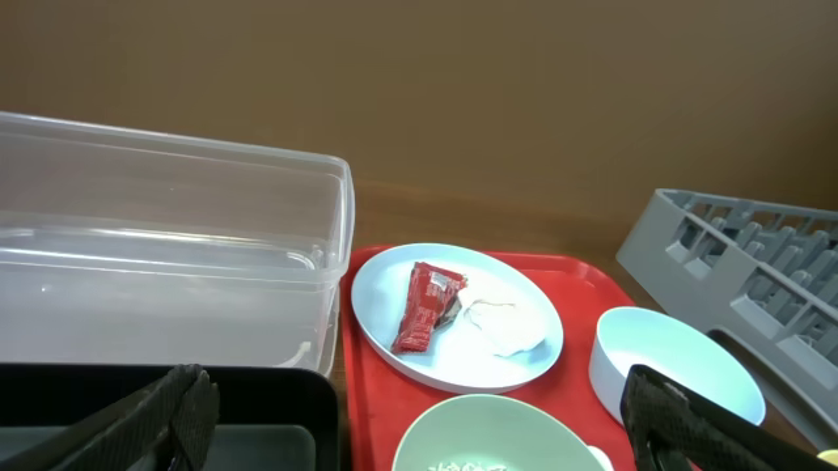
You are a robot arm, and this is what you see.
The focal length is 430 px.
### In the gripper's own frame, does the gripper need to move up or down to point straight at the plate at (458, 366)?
down

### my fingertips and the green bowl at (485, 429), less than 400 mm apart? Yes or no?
yes

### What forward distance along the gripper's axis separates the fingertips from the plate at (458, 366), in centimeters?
17.9 cm

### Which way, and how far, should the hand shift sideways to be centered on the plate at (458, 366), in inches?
1.2 in to the right

